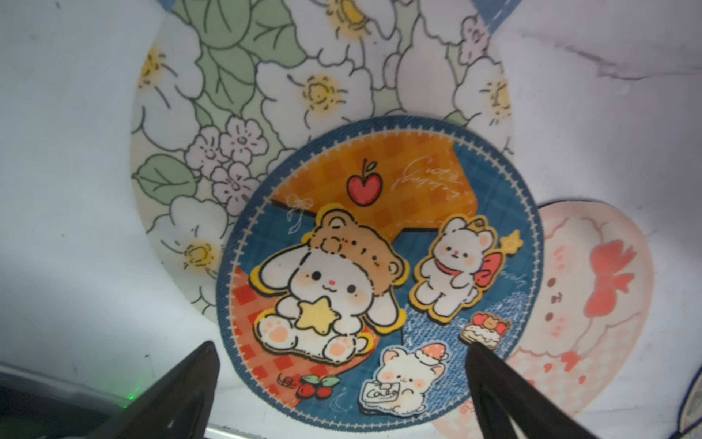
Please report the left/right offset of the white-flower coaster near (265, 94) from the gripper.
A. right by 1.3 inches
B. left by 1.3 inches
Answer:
B
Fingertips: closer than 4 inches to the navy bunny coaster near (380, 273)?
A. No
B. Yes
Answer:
B
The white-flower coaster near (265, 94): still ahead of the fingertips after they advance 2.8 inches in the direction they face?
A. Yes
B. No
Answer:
B
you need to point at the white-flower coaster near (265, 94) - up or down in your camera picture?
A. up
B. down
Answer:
A
